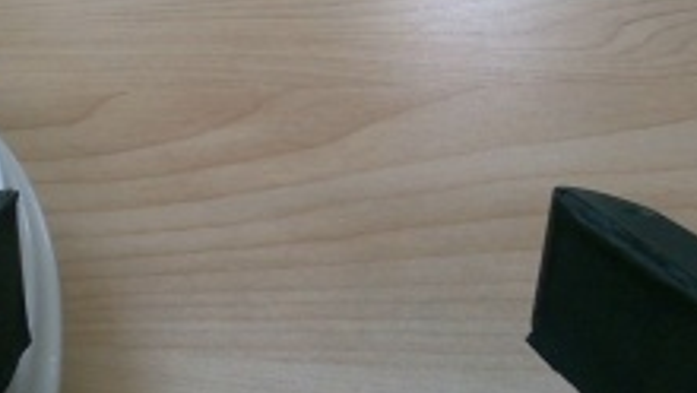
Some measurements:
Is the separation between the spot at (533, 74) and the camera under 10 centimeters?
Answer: Nope.
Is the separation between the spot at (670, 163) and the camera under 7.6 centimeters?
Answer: Nope.
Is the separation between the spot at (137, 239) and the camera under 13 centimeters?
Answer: Nope.
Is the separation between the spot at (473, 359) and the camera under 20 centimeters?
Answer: Yep.
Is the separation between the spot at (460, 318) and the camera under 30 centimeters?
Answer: Yep.
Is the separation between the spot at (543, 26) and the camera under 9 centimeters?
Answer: Nope.
